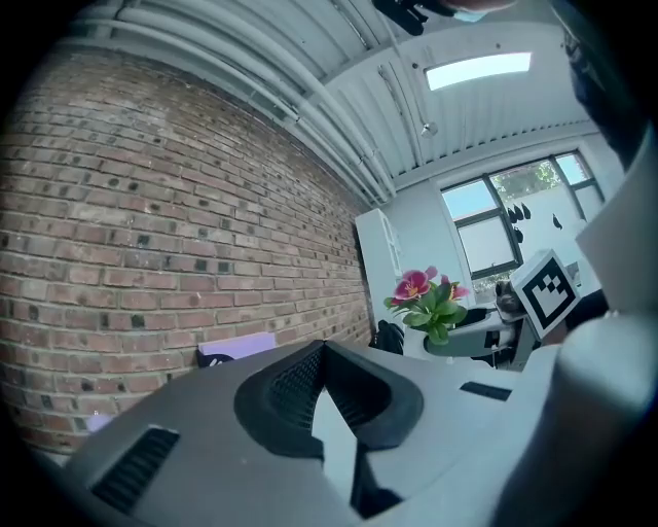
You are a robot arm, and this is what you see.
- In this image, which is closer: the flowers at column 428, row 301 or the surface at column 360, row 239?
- the flowers at column 428, row 301
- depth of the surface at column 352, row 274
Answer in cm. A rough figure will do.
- roughly 131 cm
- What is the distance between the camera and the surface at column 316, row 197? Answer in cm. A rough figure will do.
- roughly 115 cm
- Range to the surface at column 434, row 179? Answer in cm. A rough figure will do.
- roughly 210 cm
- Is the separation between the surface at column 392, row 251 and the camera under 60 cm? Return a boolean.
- false
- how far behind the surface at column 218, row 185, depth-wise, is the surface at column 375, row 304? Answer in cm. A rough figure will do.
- roughly 79 cm
